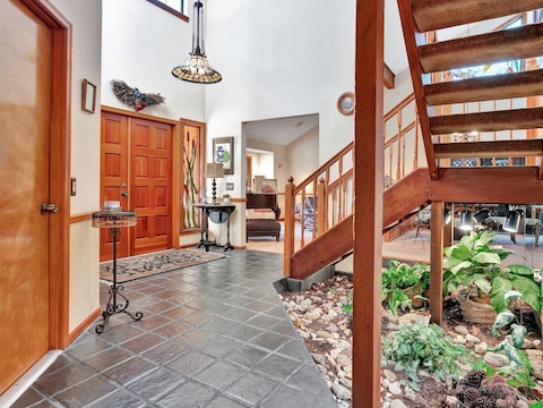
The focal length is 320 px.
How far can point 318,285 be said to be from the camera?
376 centimetres

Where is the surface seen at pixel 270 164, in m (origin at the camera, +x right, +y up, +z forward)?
(0.03, 1.15, 9.38)

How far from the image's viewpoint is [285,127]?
7.52 metres

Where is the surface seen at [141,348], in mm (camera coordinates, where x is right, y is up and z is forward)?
(-768, -868, 2091)

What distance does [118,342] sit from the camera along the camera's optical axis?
217 cm

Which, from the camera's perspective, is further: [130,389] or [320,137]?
[320,137]

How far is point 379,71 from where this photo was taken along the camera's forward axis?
1.13m

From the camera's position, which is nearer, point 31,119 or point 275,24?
point 31,119

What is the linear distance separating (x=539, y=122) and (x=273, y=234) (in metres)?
4.68

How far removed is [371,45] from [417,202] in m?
1.93

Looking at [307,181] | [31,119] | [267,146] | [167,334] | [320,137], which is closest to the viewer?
[31,119]

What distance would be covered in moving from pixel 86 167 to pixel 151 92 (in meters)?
2.86

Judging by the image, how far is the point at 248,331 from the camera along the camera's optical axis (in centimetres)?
229

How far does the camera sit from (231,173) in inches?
211

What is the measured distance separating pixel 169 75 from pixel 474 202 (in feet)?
14.9

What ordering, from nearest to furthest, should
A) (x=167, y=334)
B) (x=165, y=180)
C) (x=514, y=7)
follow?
1. (x=514, y=7)
2. (x=167, y=334)
3. (x=165, y=180)

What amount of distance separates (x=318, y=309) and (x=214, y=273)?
4.41ft

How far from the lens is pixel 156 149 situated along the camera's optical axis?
16.5 feet

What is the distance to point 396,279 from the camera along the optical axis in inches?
123

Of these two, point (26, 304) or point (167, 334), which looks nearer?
point (26, 304)

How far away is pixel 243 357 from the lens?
76.5 inches

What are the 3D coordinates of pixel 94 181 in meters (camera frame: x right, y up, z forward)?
(-1.27, 0.17, 2.50)

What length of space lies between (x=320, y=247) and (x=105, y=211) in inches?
77.9
